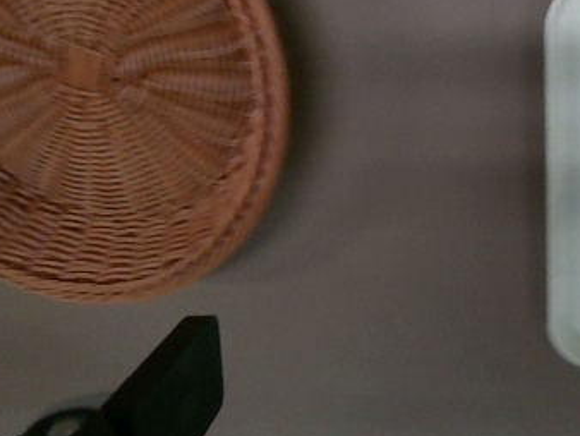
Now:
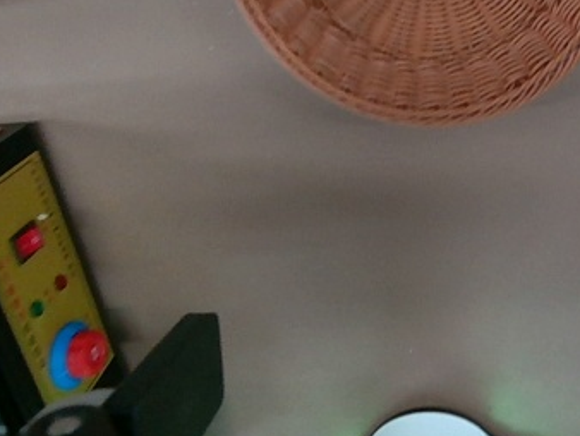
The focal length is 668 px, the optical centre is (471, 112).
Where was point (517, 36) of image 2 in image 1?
[191, 206]
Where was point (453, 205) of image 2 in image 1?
hidden
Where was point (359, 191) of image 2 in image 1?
[41, 351]
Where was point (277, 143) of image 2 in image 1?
out of view
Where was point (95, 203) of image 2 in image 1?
out of view
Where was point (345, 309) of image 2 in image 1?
out of view
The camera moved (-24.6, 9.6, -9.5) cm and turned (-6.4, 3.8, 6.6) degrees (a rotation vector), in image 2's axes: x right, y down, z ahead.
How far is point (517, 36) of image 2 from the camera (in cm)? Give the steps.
Same point in image 1: (191, 206)
Lens distortion: small
Corrected for the turn = (191, 206) rotated by (6.4, -3.8, -6.6) degrees = (150, 167)
Disparity in x = 150 - 517 = -367 px
Pixels from centre = 150 - 471 = -321 px
Depth = (focal length * move right - pixels from centre * move ahead) / disparity = (668 * (-24.6) - (-321) * (-9.5)) / (-367) = (-16432.8 - 3049.5) / (-367) = -19482.3 / (-367) = 53.1 cm
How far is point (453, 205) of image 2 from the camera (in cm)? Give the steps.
Same point in image 1: hidden, so can't triangulate
Estimated depth ~ 61.1 cm
